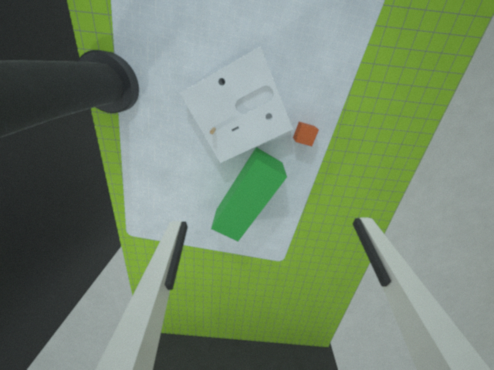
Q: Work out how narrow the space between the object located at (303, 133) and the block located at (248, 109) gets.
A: 12 mm
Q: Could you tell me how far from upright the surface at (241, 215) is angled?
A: 90°
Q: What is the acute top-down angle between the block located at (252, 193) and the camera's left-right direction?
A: 59°
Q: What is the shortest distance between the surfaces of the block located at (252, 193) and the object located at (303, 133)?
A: 48 mm
